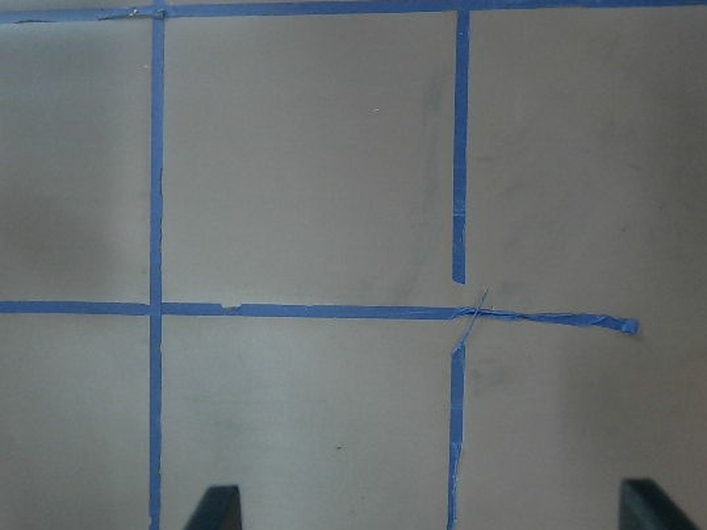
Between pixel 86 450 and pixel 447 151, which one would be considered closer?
pixel 447 151

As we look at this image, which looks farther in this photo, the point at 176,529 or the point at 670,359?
the point at 176,529

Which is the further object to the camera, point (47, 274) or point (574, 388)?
point (47, 274)

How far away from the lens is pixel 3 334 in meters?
0.516

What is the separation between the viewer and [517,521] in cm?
46.4

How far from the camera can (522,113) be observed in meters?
0.463

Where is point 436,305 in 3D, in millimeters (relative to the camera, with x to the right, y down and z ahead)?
(65, 32, 471)

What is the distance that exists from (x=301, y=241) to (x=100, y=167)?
17.6 centimetres

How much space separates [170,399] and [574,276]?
0.334 m

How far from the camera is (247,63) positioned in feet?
1.603

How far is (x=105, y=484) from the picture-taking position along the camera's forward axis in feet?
1.657

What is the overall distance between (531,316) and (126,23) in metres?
0.397

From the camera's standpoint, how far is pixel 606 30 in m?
0.455

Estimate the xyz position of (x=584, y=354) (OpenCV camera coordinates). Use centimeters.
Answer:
(17.6, 6.8, 45.8)

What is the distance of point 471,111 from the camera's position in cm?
46.8

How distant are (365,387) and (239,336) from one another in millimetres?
109

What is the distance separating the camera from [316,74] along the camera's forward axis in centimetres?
48.2

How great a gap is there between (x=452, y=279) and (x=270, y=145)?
7.02 inches

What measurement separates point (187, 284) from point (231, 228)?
58mm

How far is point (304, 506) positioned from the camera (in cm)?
48.5

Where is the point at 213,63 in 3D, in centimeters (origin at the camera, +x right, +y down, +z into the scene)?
(-11.1, -16.0, 49.2)
